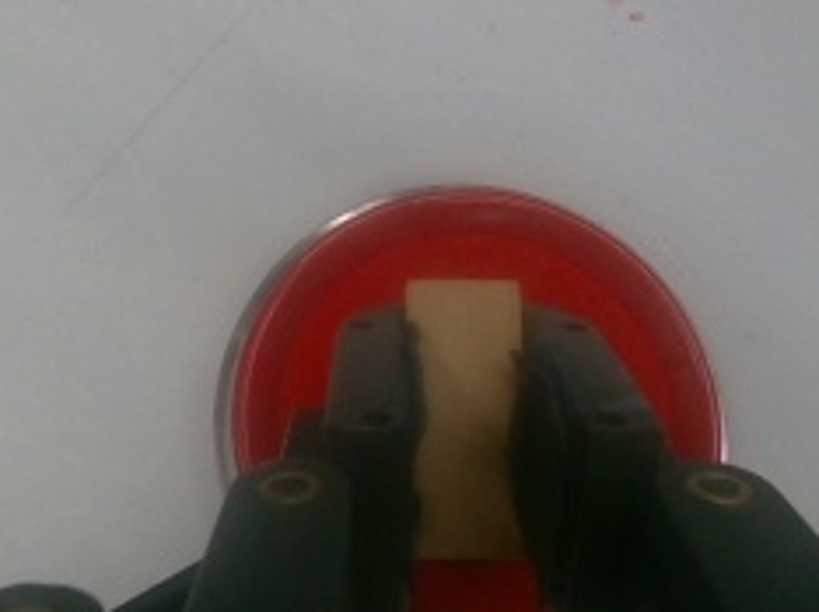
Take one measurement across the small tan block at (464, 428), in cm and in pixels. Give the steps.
Actual span ≈ 3.4 cm
Endpoints: (461, 280), (468, 556)
Span in the image = √((468 − 461)² + (556 − 280)²) = 276 px
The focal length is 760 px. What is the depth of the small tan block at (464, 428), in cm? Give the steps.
Distance = focal length × actual span / span in the image = 760 × 3.4 / 276 = 9.4 cm
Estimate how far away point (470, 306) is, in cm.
9.6
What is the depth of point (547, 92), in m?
0.153
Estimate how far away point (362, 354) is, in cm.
8.8
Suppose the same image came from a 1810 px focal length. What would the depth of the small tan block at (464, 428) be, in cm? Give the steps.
Distance = focal length × actual span / span in the image = 1810 × 3.4 / 276 = 22.3 cm
